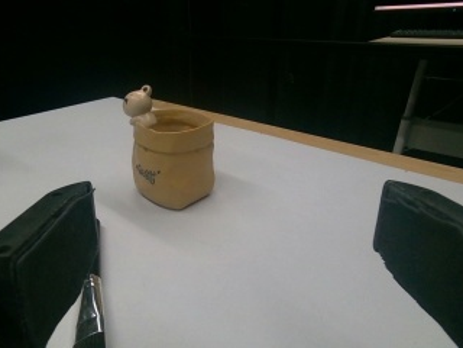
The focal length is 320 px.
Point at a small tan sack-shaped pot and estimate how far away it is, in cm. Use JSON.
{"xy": [174, 176], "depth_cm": 27.8}
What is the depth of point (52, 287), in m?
0.068
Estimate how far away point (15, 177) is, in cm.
36.3
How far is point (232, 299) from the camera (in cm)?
20.4
